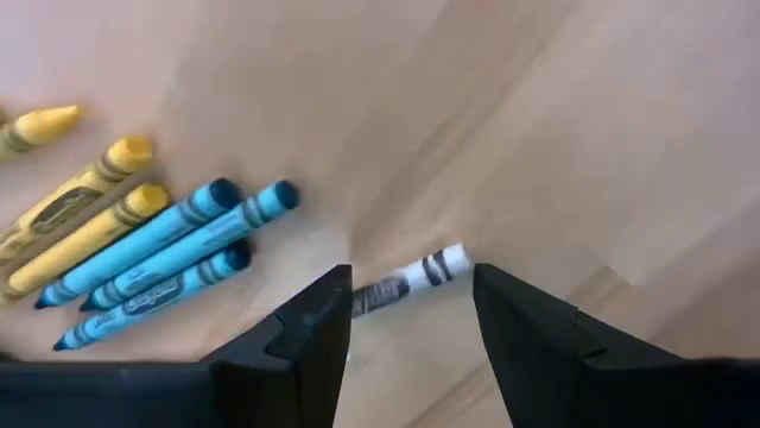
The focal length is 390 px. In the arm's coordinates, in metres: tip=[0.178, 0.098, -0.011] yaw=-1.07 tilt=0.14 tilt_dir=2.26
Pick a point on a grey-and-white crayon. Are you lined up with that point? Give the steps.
Grey-and-white crayon: at (434, 268)
Going straight down, the gripper lands at: (418, 284)
Offset right in the image: about 0.004 m
Offset up in the image: about 0.006 m
Image right, in the arm's axes = (cos(yaw), sin(yaw)) = (cos(-1.07), sin(-1.07)) = (0.480, -0.877)
Image up, in the arm's axes = (-sin(yaw), cos(yaw)) = (0.877, 0.480)
Move = offset right * image right + offset up * image up = 0.004 * (0.480, -0.877) + 0.006 * (0.877, 0.480) = (0.007, -0.001) m
Target = tip + move = (0.178, 0.098) + (0.007, -0.001) = (0.185, 0.097) m
Distance to move = sqrt(0.007^2 + (-0.001)^2) = 0.007 m
Lined up (within 0.02 m)? 0.007 < 0.02, so yes
